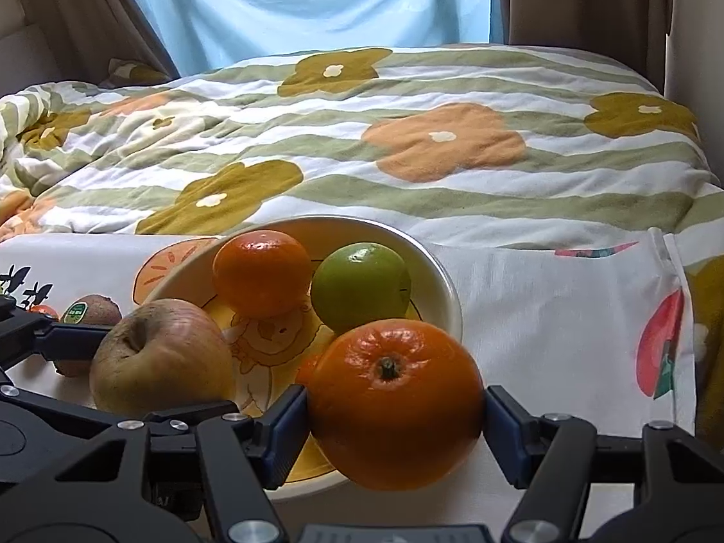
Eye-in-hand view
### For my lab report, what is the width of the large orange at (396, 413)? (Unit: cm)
4.9 cm.

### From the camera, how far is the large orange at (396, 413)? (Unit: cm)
11.8 cm.

